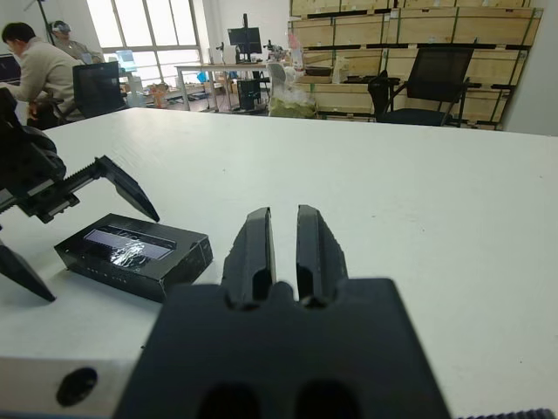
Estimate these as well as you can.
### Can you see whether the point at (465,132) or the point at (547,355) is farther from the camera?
the point at (465,132)

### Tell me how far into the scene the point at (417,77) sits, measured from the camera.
approximately 2182 mm

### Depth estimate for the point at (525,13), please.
approximately 1860 mm

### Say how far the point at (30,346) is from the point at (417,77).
approximately 2724 mm

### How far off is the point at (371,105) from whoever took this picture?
approximately 2547 mm

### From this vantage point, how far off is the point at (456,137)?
approximately 501 mm

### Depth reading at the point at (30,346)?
approximately 158 mm

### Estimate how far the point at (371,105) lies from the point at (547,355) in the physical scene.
approximately 2791 mm

